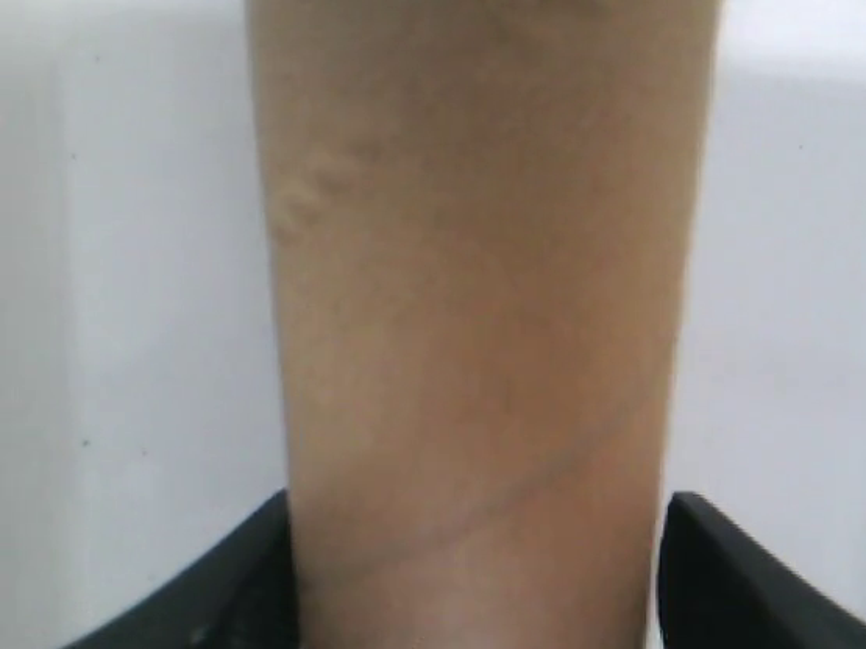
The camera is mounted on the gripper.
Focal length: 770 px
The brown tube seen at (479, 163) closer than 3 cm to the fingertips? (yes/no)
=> No
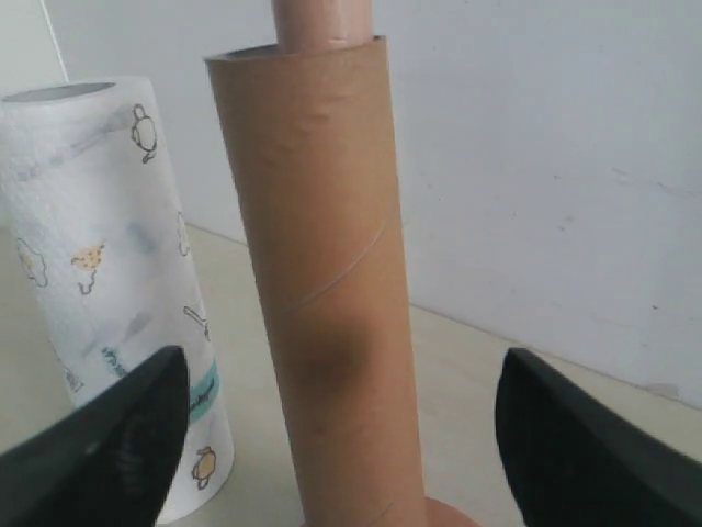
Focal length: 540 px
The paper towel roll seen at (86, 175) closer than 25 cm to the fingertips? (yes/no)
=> Yes
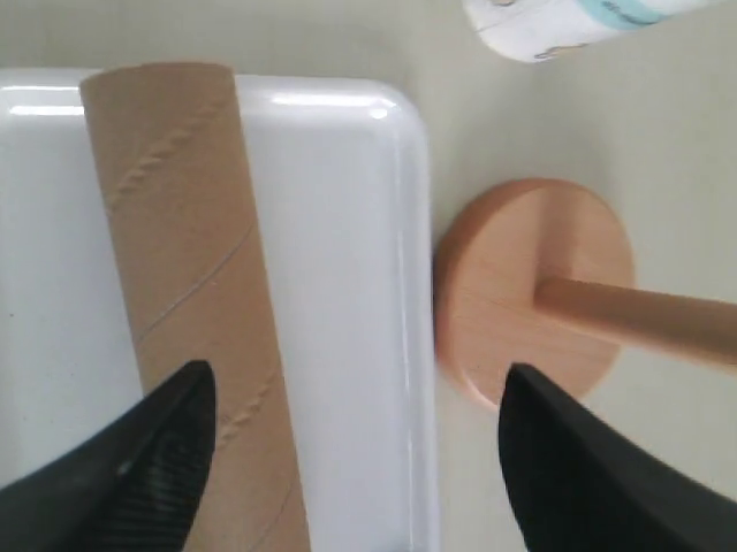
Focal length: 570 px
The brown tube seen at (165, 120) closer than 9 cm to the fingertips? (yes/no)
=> No
